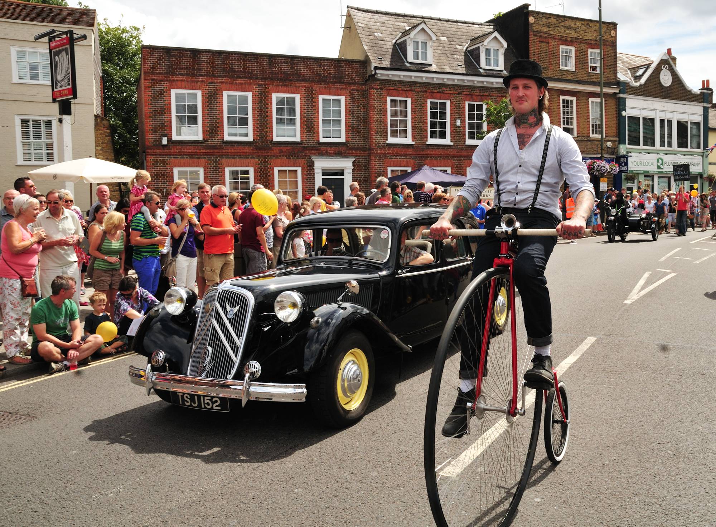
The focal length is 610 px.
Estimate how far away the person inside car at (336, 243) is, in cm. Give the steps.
Endpoints: (322, 245), (349, 245)
True size ≈ 28.3 cm
Apparent size = 349 - 322 = 27 px
Distance = focal length * true size / apparent size = 610 * 28.3 / 27 = 639.4 cm
